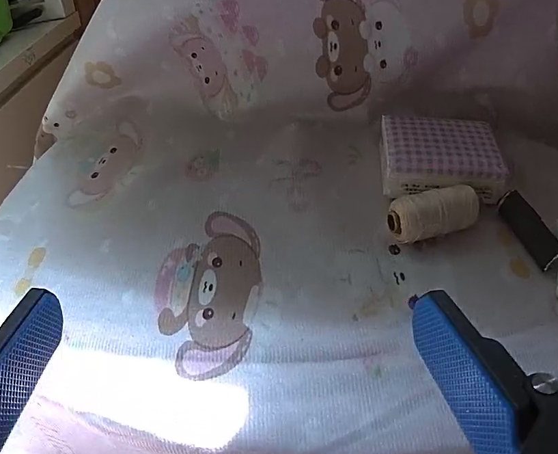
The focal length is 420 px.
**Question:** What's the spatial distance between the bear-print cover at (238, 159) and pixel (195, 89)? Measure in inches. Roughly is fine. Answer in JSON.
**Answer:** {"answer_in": 3}

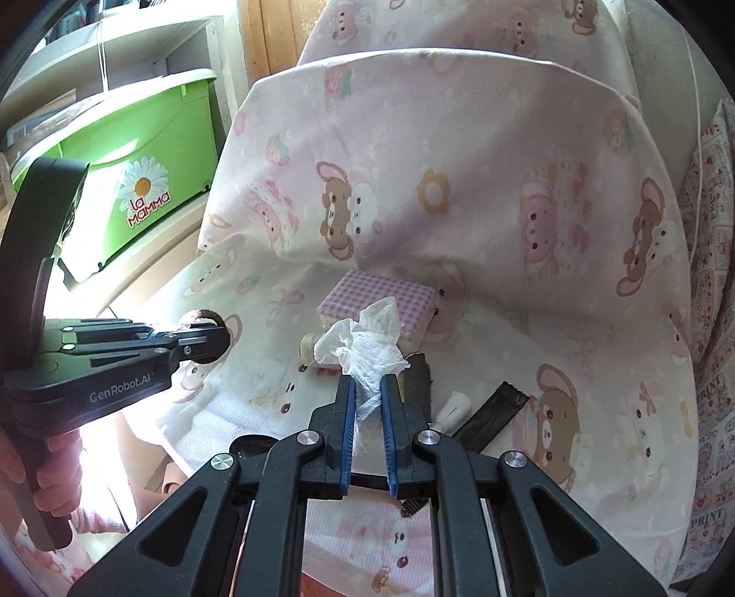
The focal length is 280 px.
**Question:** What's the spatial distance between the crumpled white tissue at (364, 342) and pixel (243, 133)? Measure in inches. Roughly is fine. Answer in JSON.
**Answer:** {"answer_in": 9}

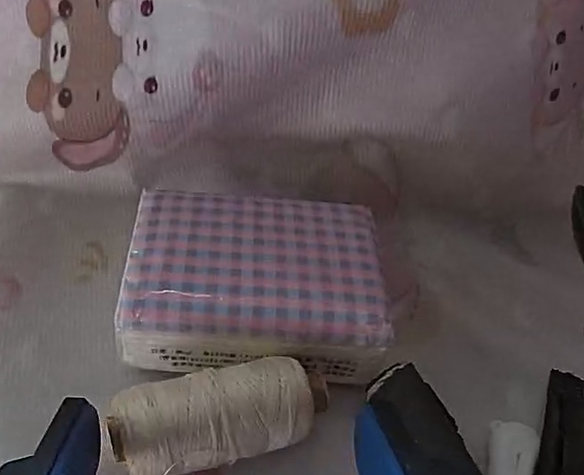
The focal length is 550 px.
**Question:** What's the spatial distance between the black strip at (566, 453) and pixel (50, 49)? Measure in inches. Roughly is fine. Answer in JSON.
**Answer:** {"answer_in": 8}

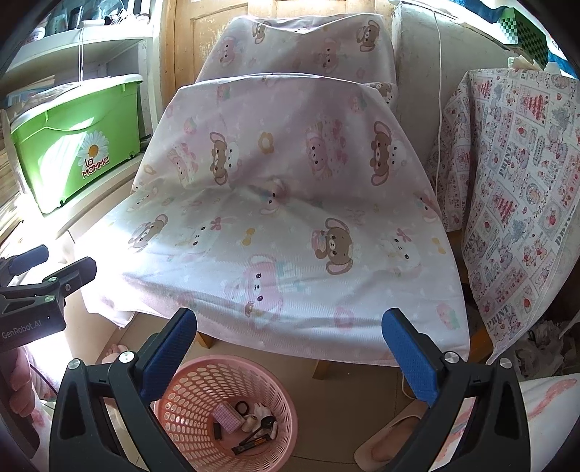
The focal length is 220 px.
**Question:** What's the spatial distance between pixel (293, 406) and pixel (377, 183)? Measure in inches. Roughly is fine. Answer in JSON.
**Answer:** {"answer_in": 15}

